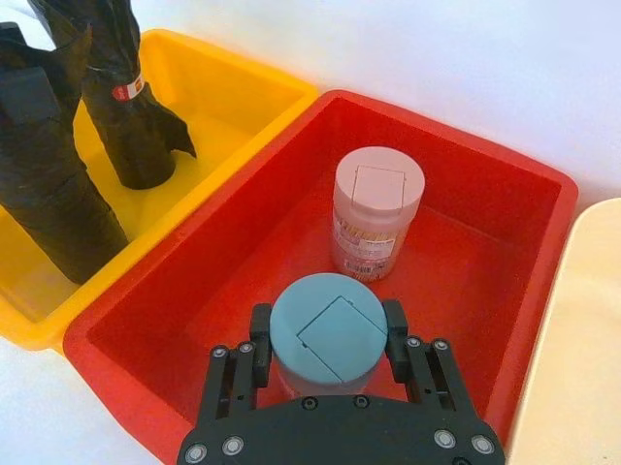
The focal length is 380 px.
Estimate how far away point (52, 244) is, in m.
0.218
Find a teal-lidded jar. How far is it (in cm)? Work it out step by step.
Location: (328, 331)
Opposite edges: (269, 332), (387, 332)
Size in the image = 387 - 269 = 118 px
True size ~ 4.5 cm
Depth = focal length * true size / size in the image = 380 * 4.5 / 118 = 14.5 cm
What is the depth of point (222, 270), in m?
0.250
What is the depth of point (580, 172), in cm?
23.9
